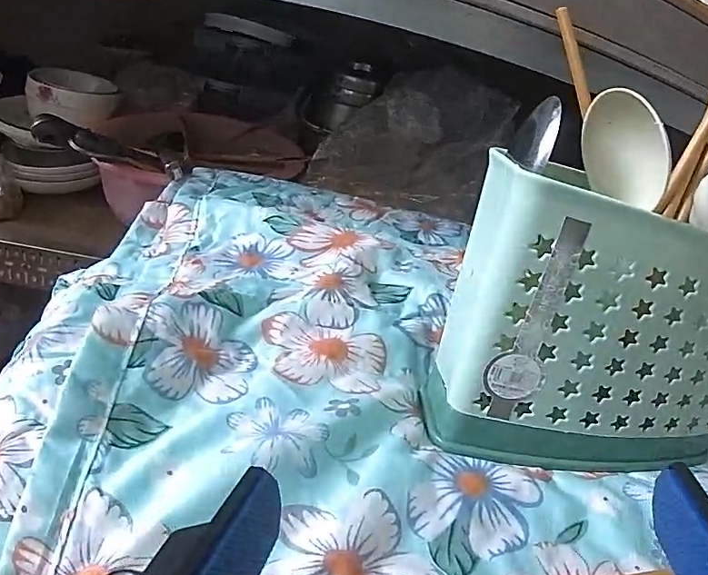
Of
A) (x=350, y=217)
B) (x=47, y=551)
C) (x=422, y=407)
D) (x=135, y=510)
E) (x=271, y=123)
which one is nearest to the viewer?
(x=47, y=551)

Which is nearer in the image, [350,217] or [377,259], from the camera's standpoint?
[377,259]

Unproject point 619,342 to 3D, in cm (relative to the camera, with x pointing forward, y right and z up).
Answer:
(23.5, 12.1, -2.5)

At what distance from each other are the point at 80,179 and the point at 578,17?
60.4 centimetres

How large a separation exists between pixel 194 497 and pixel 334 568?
61 millimetres

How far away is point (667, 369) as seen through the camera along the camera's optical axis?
24.2cm

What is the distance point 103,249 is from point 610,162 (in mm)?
540

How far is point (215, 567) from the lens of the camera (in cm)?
8.4

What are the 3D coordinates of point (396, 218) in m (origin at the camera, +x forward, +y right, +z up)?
(0.517, 0.039, 0.064)

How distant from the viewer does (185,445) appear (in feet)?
0.750

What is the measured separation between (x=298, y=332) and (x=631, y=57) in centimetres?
35.1

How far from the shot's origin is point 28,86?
61.7cm

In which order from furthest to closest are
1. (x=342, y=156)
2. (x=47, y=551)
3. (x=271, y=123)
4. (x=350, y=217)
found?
(x=271, y=123)
(x=342, y=156)
(x=350, y=217)
(x=47, y=551)

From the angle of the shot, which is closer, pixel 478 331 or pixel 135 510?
pixel 135 510

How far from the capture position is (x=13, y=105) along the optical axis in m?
0.636

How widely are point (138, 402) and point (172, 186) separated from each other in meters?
0.283

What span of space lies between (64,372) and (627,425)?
28.9 centimetres

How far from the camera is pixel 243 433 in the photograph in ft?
0.781

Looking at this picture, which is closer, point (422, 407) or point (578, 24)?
point (422, 407)

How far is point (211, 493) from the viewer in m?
0.206

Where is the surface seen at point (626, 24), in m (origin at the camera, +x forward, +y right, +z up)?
(0.385, 0.213, 0.224)

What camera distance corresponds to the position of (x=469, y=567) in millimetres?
205

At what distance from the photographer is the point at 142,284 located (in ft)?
1.094
